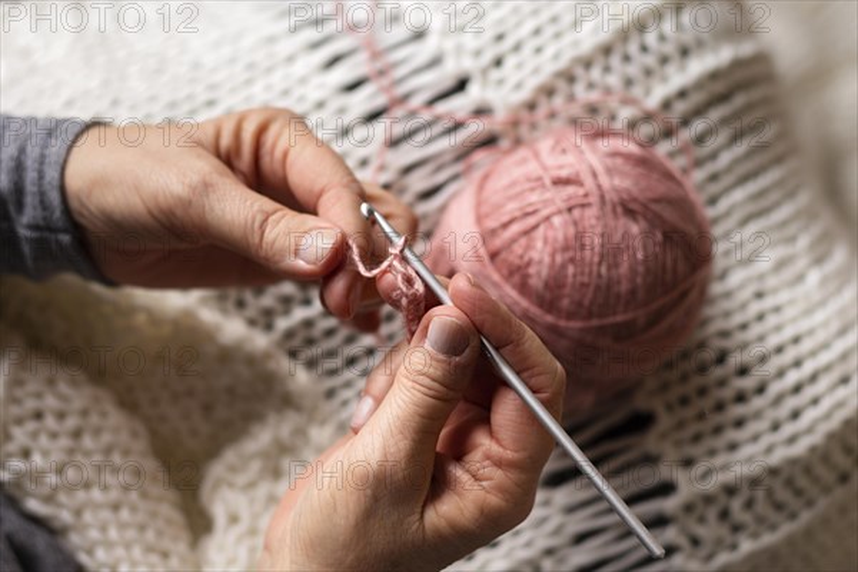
How wide should I open the fingers to get around the metal crochet hook at column 524, row 392 in cm?
0.4
How wide should I open the fingers to get around the pink yarn ball at column 587, row 252 in cm?
9.1
Range to the pink yarn ball at column 587, row 252 in cm?
43.5
